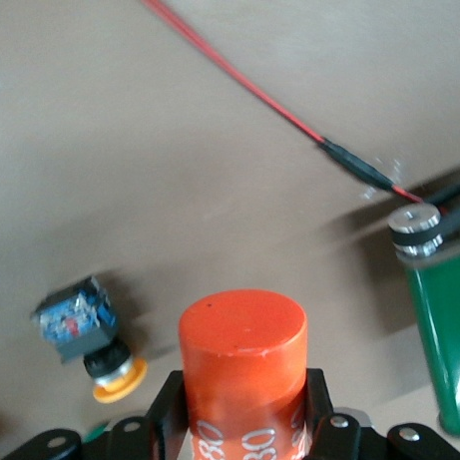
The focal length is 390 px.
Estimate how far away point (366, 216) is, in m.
0.28
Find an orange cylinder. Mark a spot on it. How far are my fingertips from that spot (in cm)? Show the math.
Where the fingertips would meet: at (247, 390), depth ≈ 16.4 cm
Orange cylinder: at (242, 336), depth ≈ 12.7 cm
Ahead = object depth - fingertip depth = 12.7 - 16.4 = -3.7 cm
Right of the fingertips ≈ 0.1 cm
Down from the fingertips ≈ -3.2 cm
Distance = √(ahead² + right² + down²) = √((-3.7)² + 0.1² + (-3.2)²) = 4.9 cm
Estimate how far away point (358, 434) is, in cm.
11.0
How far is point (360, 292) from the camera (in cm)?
30.0
